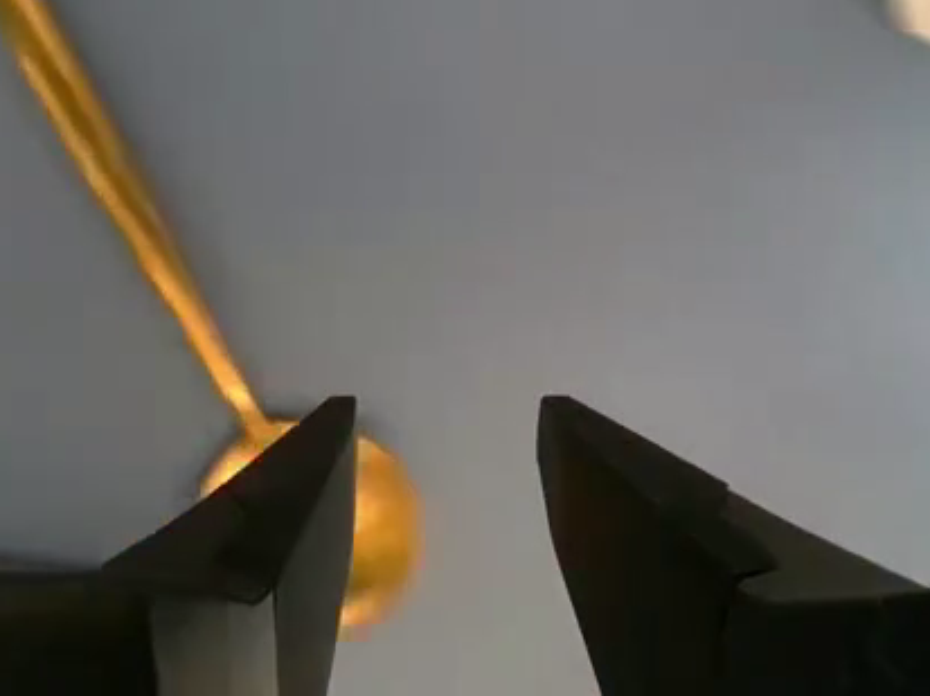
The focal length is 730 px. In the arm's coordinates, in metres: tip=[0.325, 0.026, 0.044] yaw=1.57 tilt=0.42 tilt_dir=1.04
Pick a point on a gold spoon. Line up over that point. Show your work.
Gold spoon: pixel (39, 50)
Going straight down, the gripper lands at: (335, 265)
Offset right in the image ~ -0.046 m
Offset up in the image ~ 0.049 m
Image right, in the arm's axes = (cos(yaw), sin(yaw)) = (cos(1.57), sin(1.57)) = (0.001, 1.000)
Image up, in the arm's axes = (-sin(yaw), cos(yaw)) = (-1.000, 0.001)
Move = offset right * image right + offset up * image up = -0.046 * (0.001, 1.000) + 0.049 * (-1.000, 0.001) = (-0.049, -0.046) m
Target = tip + move = (0.325, 0.026) + (-0.049, -0.046) = (0.276, -0.020) m
Distance to move = sqrt((-0.049)**2 + (-0.046)**2) = 0.067 m
Lined up already (within 0.02 m)? 0.067 >= 0.02, so no
